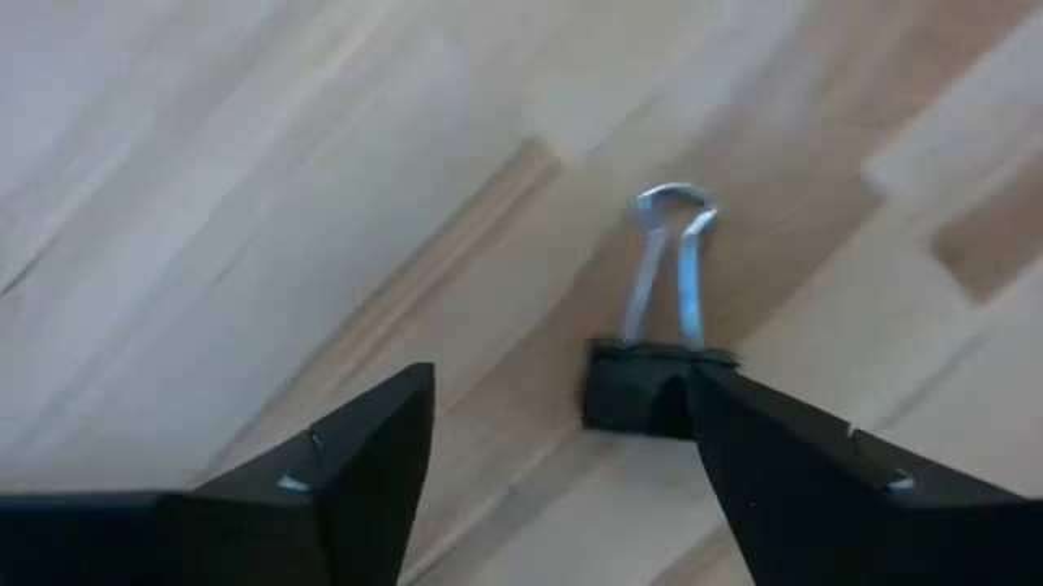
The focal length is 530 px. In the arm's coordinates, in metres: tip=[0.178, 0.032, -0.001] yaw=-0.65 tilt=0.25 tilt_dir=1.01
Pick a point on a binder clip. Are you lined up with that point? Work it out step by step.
Binder clip: at (652, 362)
Going straight down, the gripper lands at: (568, 368)
Error right in the image ≈ 0.020 m
Error up in the image ≈ 0.002 m
Image right, in the arm's axes = (cos(yaw), sin(yaw)) = (cos(-0.65), sin(-0.65)) = (0.796, -0.605)
Image up, in the arm's axes = (-sin(yaw), cos(yaw)) = (0.605, 0.796)
Move = error right · image right + error up · image up = 0.020 · (0.796, -0.605) + 0.002 · (0.605, 0.796) = (0.017, -0.011) m
Goal = tip + move = (0.178, 0.032) + (0.017, -0.011) = (0.195, 0.021) m
Distance to move = √(0.017² + (-0.011)²) = 0.02025 m
Lined up (within 0.02 m)? 0.02025 ≥ 0.02, so no
